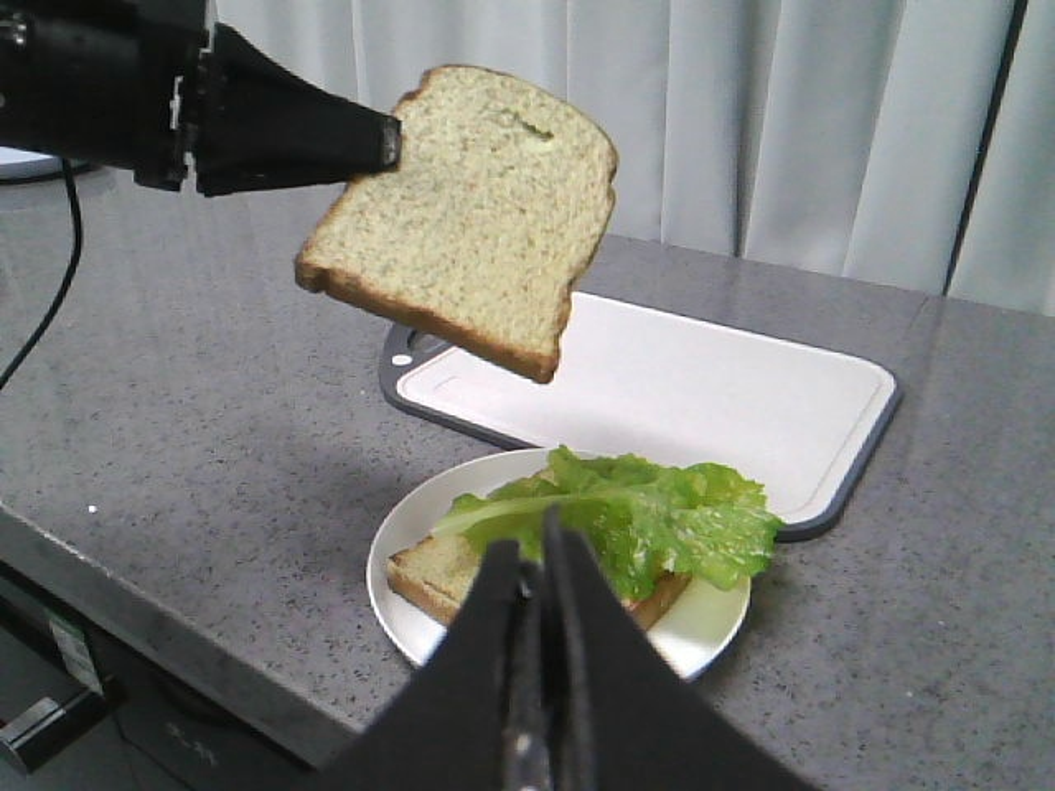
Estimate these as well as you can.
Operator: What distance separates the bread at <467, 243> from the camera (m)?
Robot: 0.334 m
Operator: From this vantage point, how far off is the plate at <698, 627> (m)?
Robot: 0.373 m
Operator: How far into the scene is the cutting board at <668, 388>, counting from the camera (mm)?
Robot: 576 mm
